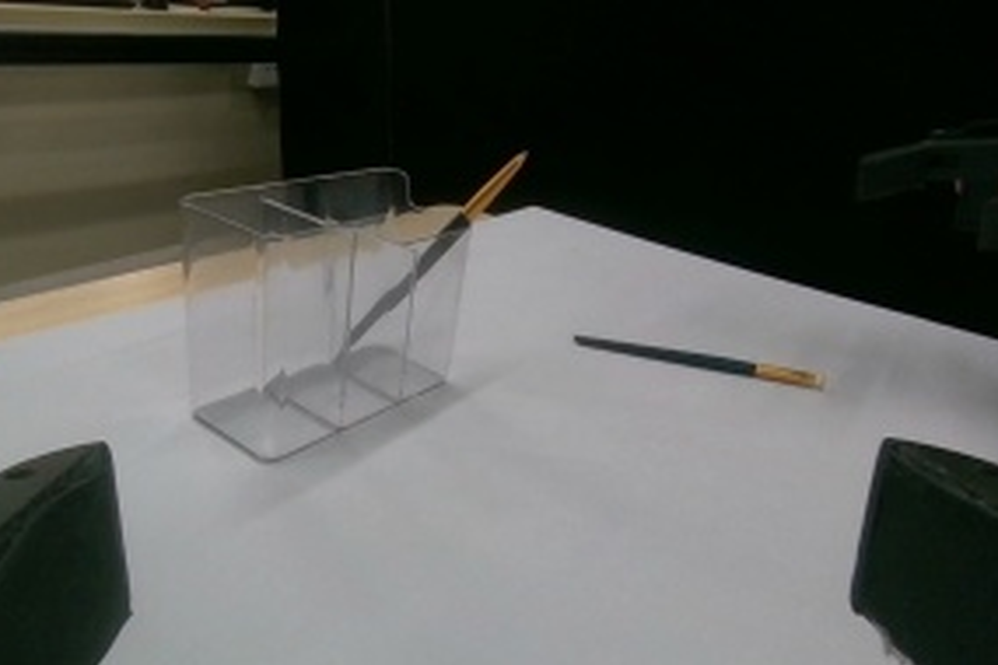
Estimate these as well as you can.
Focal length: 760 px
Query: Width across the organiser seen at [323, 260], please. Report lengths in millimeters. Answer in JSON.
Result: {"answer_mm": 129}
